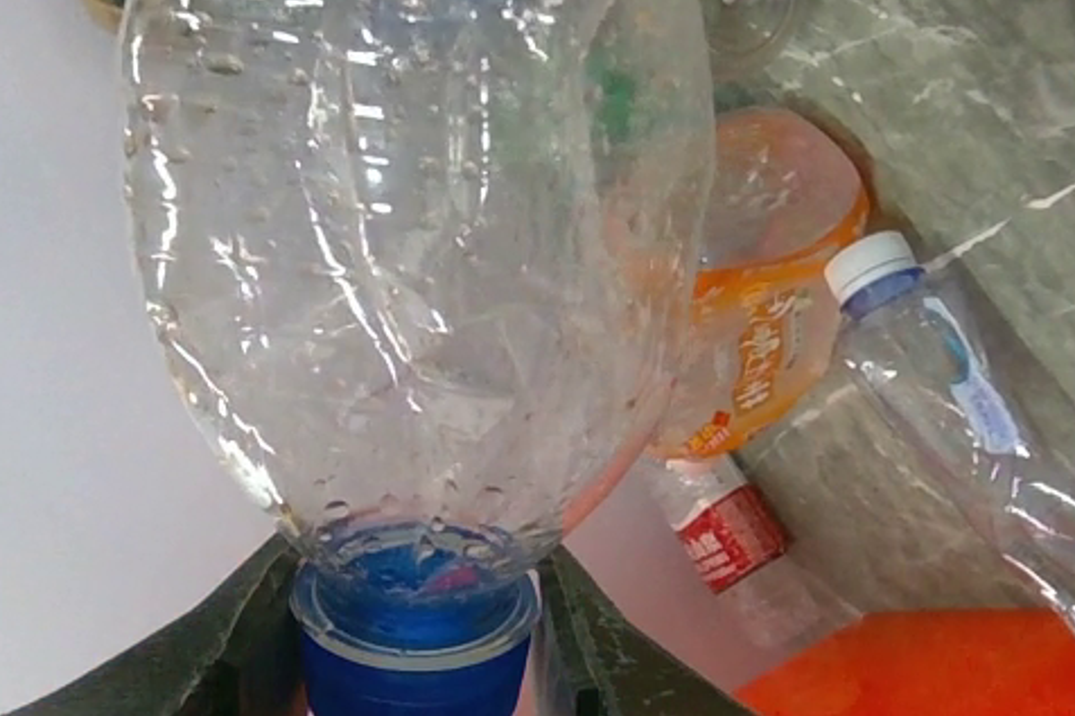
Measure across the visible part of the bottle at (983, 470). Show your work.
Actual span: about 4.0 cm
Endpoints: (949, 497), (1035, 430)
Span in the image = sqrt((1035 - 949)^2 + (497 - 430)^2) = 109 px
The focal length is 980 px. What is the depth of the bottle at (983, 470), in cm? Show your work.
Distance = focal length * actual span / span in the image = 980 * 4.0 / 109 = 36.0 cm
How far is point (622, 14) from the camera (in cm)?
8.3
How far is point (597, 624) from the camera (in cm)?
10.4
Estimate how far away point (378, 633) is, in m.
0.11
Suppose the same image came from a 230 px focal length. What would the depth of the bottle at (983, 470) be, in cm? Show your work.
Distance = focal length * actual span / span in the image = 230 * 4.0 / 109 = 8.4 cm
